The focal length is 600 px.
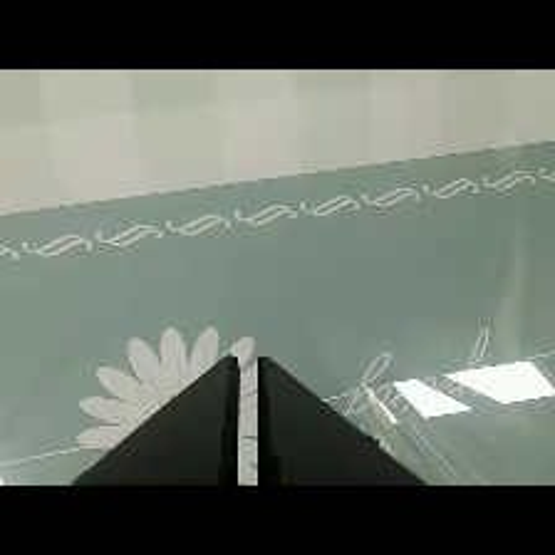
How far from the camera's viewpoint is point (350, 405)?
357mm

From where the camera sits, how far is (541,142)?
1.091 feet

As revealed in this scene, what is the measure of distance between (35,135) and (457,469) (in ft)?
1.056

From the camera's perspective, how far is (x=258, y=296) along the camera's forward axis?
1.062ft

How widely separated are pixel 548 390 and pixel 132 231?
0.283 meters

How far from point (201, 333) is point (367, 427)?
123 mm

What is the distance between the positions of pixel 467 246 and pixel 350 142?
95mm

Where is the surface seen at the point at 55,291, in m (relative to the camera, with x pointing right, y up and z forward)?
(-0.102, -0.002, 0.299)

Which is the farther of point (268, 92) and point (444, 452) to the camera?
point (444, 452)

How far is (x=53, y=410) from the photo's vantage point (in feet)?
1.041

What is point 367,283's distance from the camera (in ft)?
1.100

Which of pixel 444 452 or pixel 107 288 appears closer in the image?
pixel 107 288

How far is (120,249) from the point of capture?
30.0 cm

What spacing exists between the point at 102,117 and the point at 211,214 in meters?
0.070

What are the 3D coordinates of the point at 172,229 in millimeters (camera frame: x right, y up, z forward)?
(-44, 30, 303)

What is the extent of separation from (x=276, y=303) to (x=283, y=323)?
0.042ft

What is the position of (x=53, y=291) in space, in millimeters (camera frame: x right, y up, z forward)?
(-103, -2, 299)

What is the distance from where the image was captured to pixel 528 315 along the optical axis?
0.366 metres

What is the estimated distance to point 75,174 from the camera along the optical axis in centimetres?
28.4

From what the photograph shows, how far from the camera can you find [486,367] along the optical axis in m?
0.371
